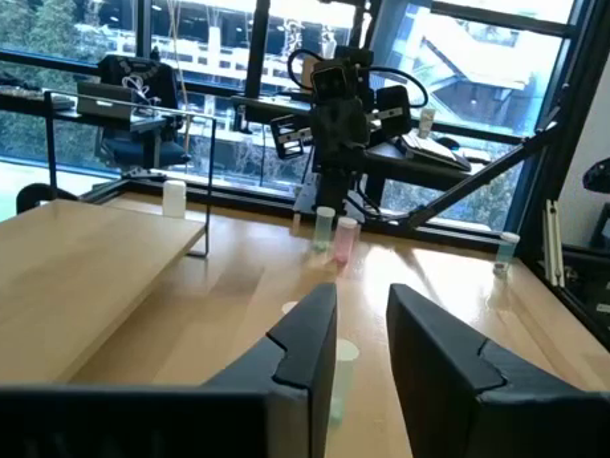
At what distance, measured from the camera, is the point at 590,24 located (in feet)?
2.107

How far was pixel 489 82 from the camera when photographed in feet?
9.044

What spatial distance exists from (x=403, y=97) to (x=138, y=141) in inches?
101.34

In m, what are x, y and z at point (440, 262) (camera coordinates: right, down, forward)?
(0.219, 0.054, 0.682)

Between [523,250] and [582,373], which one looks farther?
[523,250]

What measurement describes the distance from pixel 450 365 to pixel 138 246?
1.486 feet

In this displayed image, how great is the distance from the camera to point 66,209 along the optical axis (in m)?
0.538

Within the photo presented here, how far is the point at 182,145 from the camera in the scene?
303.2 cm

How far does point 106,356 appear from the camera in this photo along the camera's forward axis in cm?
36.8

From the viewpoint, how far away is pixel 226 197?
0.782 meters

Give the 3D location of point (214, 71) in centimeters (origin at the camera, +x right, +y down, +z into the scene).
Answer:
(-65.0, -113.3, 310.9)

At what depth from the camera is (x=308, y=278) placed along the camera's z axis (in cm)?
56.1

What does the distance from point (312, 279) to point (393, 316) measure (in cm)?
46.4

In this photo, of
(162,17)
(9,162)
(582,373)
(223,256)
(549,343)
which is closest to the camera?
(582,373)

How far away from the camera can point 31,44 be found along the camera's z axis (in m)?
3.127

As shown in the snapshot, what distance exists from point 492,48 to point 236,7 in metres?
1.744

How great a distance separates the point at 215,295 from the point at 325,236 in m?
0.236

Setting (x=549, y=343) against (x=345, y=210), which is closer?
(x=549, y=343)

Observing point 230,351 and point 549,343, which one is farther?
point 549,343

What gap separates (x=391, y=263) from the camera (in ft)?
2.119

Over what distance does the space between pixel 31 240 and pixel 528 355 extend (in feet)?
1.757

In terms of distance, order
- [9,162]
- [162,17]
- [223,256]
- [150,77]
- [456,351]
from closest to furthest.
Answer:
[456,351] → [223,256] → [150,77] → [162,17] → [9,162]

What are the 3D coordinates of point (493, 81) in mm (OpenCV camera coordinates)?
(1244, -968, 2756)
